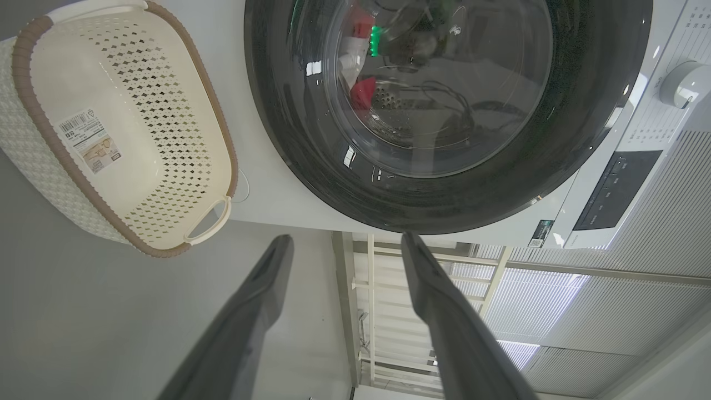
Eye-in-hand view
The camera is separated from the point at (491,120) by 399 millimetres.
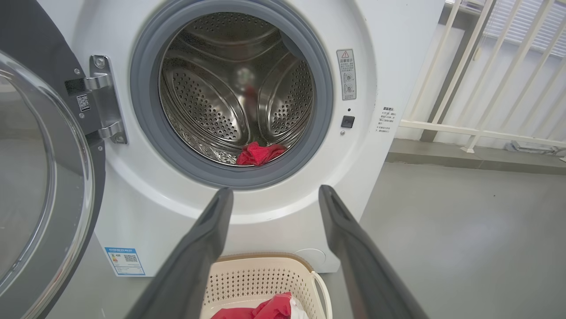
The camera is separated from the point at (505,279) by 648 millimetres.
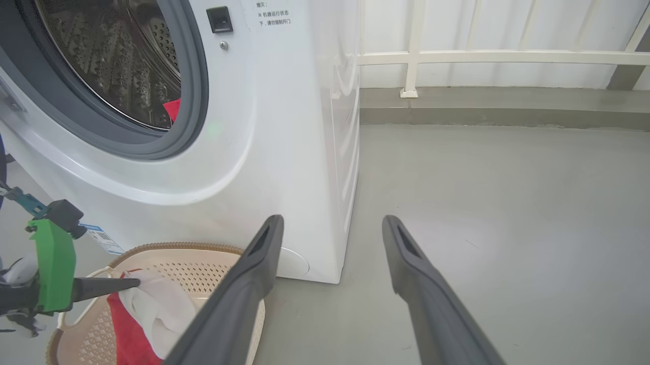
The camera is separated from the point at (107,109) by 412 millimetres.
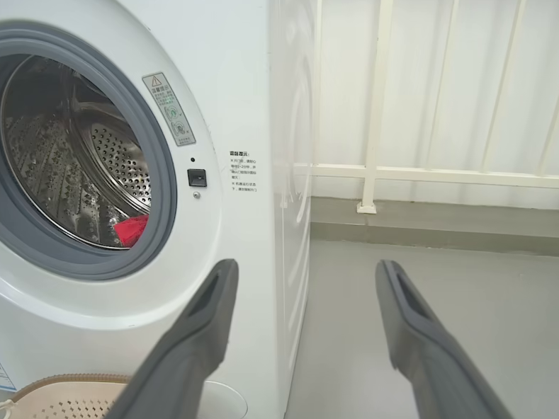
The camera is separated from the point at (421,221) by 1172 millimetres.
